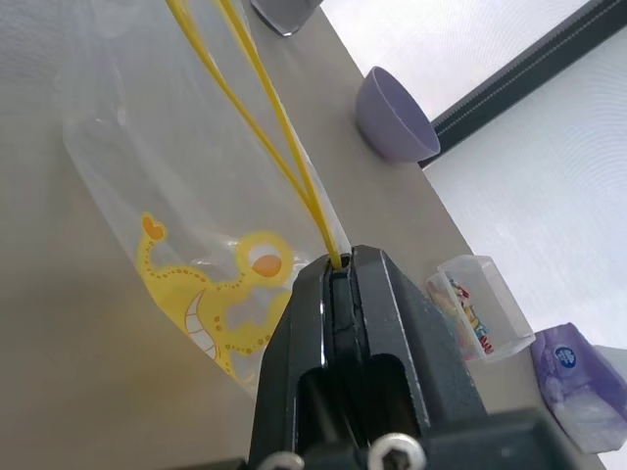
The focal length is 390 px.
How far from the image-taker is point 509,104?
732 millimetres

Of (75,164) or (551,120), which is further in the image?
(551,120)

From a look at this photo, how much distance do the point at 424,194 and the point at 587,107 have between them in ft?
1.210

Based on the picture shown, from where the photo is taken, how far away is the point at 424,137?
0.494 m

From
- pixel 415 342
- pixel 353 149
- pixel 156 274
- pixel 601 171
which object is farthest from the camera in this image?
pixel 601 171

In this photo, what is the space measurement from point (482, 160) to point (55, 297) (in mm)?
798

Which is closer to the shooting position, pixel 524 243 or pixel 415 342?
pixel 415 342

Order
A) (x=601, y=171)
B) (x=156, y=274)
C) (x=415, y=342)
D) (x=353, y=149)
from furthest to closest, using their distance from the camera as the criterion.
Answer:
(x=601, y=171)
(x=353, y=149)
(x=156, y=274)
(x=415, y=342)

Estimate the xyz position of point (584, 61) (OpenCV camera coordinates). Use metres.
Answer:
(0.461, -0.290, 0.641)

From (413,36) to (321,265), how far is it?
34.90 inches

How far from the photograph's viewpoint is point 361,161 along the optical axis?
44.7 cm

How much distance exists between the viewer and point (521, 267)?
75.4 cm

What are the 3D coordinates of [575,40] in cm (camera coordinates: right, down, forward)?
(43.7, -31.8, 62.7)

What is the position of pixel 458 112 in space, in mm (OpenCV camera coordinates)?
(309, -253, 798)

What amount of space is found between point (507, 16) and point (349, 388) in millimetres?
876

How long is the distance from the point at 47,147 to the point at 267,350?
150mm

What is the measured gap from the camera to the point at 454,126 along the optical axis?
2.628 ft

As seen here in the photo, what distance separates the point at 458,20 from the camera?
774 mm

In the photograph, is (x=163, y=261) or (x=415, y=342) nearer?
(x=415, y=342)

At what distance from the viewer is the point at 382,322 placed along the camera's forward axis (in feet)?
0.214

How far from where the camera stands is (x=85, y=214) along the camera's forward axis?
158mm

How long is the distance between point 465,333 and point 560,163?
536mm

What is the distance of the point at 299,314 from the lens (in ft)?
0.238
